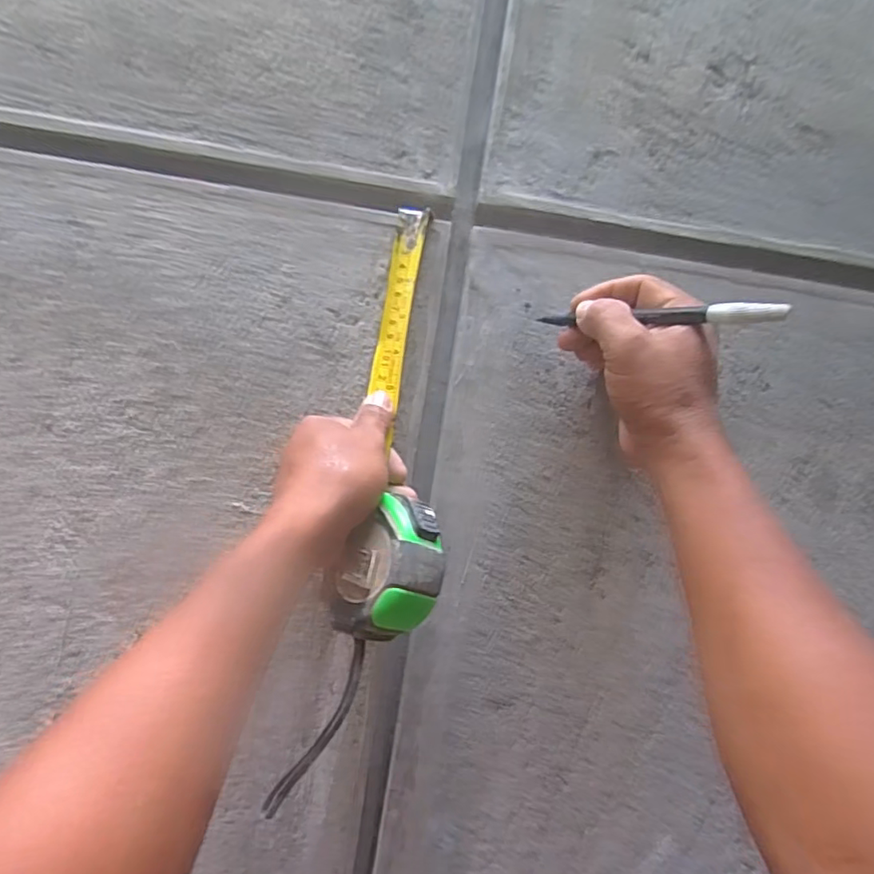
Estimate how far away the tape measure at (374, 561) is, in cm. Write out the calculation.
Edge pixels: (417, 212), (276, 813)
Actual size parallel to the image plane ≈ 40.3 cm
Size in pixels = √((417 - 276)² + (813 - 212)²) = 617 px
Focal length ≈ 590 px
Distance from the camera = focal length × actual size / size in pixels = 590 × 40.3 / 617 = 38.5 cm
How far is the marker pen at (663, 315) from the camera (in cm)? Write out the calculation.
Edge pixels: (536, 320), (791, 311)
Actual size parallel to the image plane ≈ 15.6 cm
Size in pixels = √((791 - 536)² + (320 - 311)²) = 255 px
Distance from the camera = focal length × actual size / size in pixels = 590 × 15.6 / 255 = 36.1 cm
